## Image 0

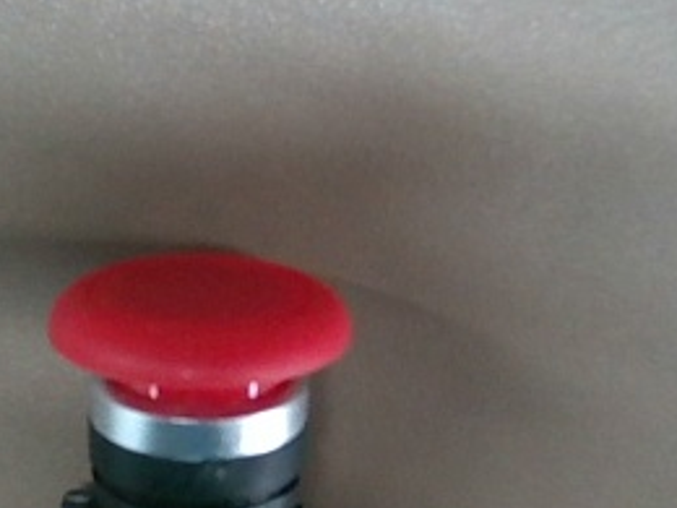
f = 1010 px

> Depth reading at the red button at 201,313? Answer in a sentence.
The z-distance from the camera to the red button at 201,313 is 12.7 centimetres.
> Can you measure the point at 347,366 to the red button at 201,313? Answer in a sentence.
Going straight from the point at 347,366 to the red button at 201,313 covers 3.1 centimetres.
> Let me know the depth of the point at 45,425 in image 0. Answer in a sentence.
The estimated depth of the point at 45,425 in image 0 from the camera is 15.1 centimetres.
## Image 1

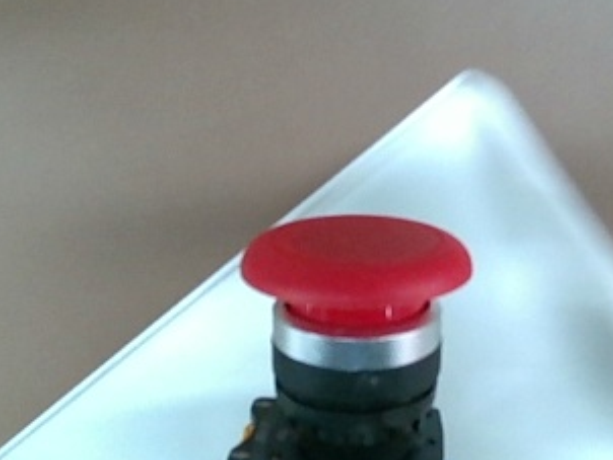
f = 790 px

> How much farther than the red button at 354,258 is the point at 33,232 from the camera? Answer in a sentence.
Along the viewing axis, the point at 33,232 lies beyond the red button at 354,258 by 28.6 centimetres.
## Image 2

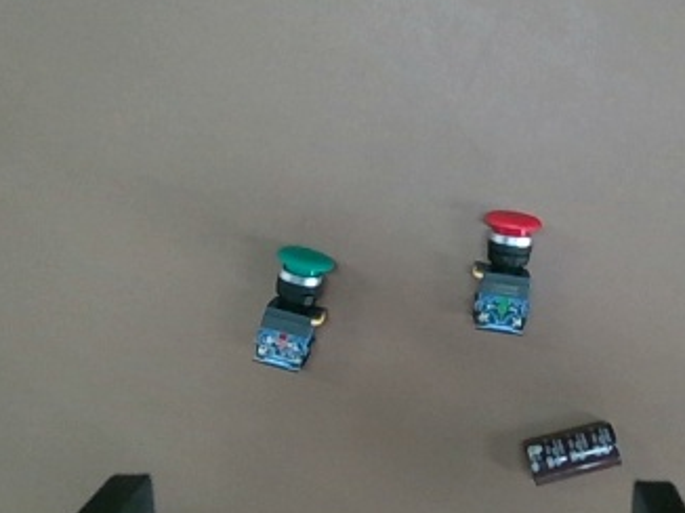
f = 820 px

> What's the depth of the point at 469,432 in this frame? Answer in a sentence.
From where the picture was taken, the point at 469,432 is about 57.6 centimetres away.
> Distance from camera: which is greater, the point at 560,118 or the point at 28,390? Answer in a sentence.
Of the point at 560,118 and the point at 28,390, the one farther from the camera is the point at 28,390.
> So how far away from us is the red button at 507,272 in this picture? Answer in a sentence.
Relative to the camera, the red button at 507,272 sits at a depth of 53.4 centimetres.
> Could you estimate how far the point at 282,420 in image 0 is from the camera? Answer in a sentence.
In camera coordinates, the point at 282,420 in image 0 has a depth of 12.7 centimetres.
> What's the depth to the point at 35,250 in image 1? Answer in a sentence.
The camera sees the point at 35,250 in image 1 at a depth of 42.2 centimetres.
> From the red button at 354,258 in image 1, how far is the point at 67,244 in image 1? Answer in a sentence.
Taking depth into account, the red button at 354,258 in image 1 and the point at 67,244 in image 1 are 31.0 centimetres apart.
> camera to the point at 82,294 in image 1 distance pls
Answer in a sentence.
The scene depth at the point at 82,294 in image 1 is 42.1 centimetres.
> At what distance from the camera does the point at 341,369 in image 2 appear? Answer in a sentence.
The estimated depth of the point at 341,369 in image 2 from the camera is 58.2 centimetres.
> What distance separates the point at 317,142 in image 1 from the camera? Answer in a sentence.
Relative to the camera, the point at 317,142 in image 1 sits at a depth of 36.5 centimetres.
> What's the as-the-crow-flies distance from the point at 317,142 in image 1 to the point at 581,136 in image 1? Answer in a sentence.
The real-world distance between the point at 317,142 in image 1 and the point at 581,136 in image 1 is approximately 11.9 centimetres.
